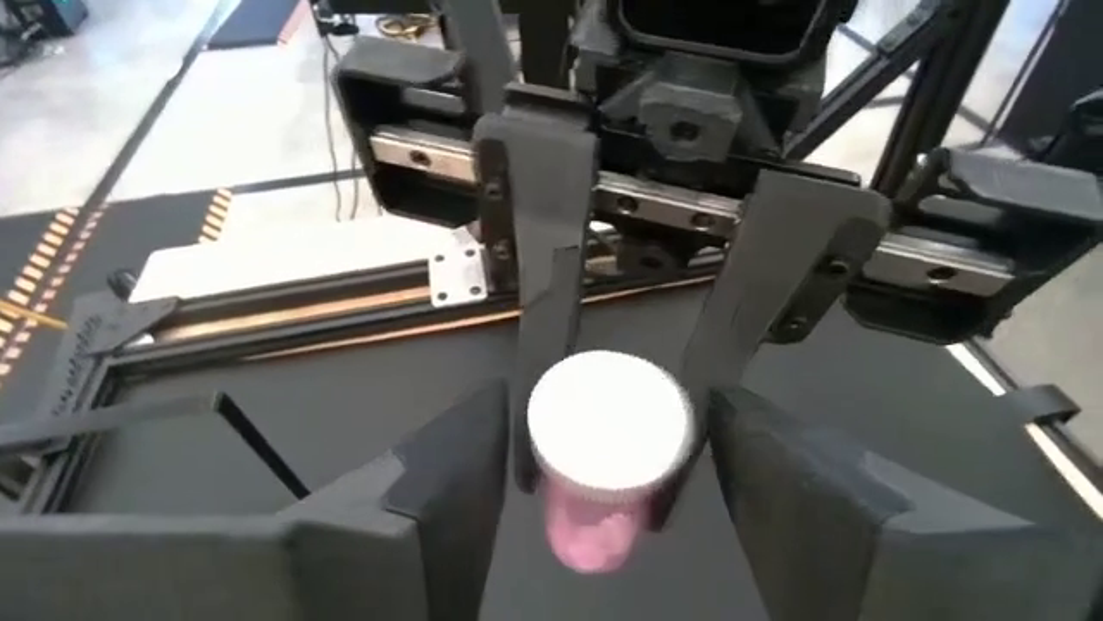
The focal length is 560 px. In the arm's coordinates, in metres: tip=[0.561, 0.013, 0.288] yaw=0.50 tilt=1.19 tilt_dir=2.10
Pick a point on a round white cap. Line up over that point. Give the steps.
Round white cap: pixel (607, 418)
Spot straight below the gripper: (607, 413)
Offset right in the image ≈ 0.000 m
Offset up in the image ≈ -0.010 m
Image right, in the arm's axes = (cos(yaw), sin(yaw)) = (cos(0.50), sin(0.50)) = (0.878, 0.479)
Image up, in the arm's axes = (-sin(yaw), cos(yaw)) = (-0.479, 0.878)
Move = offset right · image right + offset up · image up = 0.000 · (0.878, 0.479) + (-0.010) · (-0.479, 0.878) = (0.005, -0.009) m
Goal = tip + move = (0.561, 0.013) + (0.005, -0.009) = (0.566, 0.004) m
Length of the move = √(0.005² + (-0.009)²) = 0.010 m
Already lined up (within 0.02 m)? 0.010 < 0.02, so yes
